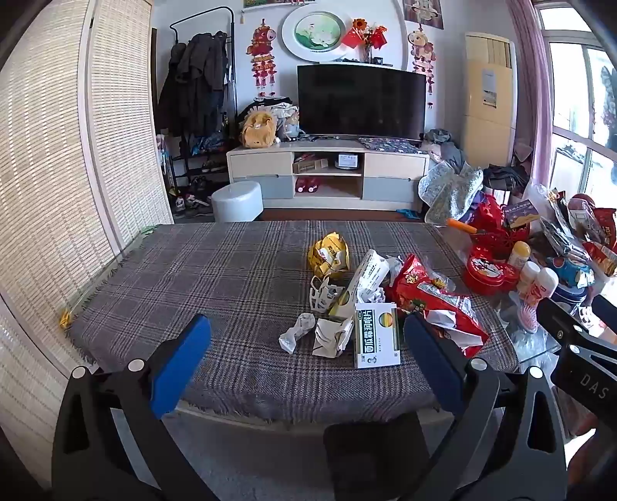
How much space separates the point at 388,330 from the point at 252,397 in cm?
22.5

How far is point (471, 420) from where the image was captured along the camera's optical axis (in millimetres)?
40

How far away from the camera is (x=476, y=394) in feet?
0.157

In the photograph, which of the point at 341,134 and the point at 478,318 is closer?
the point at 478,318

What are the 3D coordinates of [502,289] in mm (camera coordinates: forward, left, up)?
(409, -449, -95)

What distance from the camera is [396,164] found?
4.961 ft

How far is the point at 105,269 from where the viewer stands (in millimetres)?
532

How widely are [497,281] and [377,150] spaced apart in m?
1.314

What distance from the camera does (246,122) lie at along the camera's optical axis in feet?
5.060

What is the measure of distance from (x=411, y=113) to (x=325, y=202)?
110.0cm

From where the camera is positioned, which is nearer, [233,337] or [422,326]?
[422,326]

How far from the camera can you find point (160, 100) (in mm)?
1573

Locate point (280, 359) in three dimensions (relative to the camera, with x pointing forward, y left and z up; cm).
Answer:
(33.7, 4.4, -17.2)

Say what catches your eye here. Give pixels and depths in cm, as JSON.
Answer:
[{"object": "plaid tablecloth", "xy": [193, 278], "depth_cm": 50.3}, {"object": "yellow crumpled wrapper", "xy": [328, 253], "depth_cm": 46.5}, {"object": "torn paper carton", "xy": [332, 338], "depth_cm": 33.3}, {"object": "white-and-green medicine box", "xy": [377, 334], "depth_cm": 31.9}, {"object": "TV stand", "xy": [328, 174], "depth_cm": 165.2}, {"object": "red snack bag", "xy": [436, 305], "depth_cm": 33.9}]

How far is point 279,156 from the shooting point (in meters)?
1.578

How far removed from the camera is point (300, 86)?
5.264 ft

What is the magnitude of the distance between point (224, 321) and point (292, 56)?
2137 mm

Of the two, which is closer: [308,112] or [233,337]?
[233,337]
